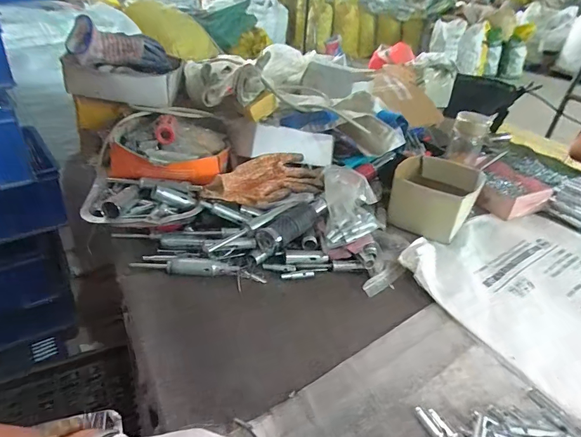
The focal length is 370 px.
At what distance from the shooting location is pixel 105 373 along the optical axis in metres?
0.777

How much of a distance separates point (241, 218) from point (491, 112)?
98.1 centimetres

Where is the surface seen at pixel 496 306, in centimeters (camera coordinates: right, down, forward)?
(30.7, 13.0, 55.6)

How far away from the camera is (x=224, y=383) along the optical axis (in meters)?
0.411

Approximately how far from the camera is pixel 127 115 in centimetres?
67.0

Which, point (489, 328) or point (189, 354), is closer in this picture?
point (189, 354)

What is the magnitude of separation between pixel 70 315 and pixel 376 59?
56.99 inches

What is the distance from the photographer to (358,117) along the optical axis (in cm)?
68.5

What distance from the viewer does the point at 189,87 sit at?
70.5 cm

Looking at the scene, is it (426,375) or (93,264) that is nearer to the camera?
(426,375)

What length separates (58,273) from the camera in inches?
32.38

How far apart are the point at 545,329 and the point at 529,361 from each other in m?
0.070

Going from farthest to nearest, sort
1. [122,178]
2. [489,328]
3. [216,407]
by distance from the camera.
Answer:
[122,178], [489,328], [216,407]

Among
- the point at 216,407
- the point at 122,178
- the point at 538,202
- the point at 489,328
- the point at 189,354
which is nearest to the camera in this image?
the point at 216,407

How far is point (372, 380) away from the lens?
439 millimetres

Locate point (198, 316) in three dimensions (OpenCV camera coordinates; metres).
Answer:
(-0.120, 0.127, 0.485)

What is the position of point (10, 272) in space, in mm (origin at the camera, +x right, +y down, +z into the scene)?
(-559, 108, 748)

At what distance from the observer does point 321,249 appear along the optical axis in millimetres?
596

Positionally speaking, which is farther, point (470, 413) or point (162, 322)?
point (162, 322)

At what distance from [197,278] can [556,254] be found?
630 mm

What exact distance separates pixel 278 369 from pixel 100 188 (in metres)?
0.397

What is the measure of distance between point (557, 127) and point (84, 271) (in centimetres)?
243.1

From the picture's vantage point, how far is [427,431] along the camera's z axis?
0.388m
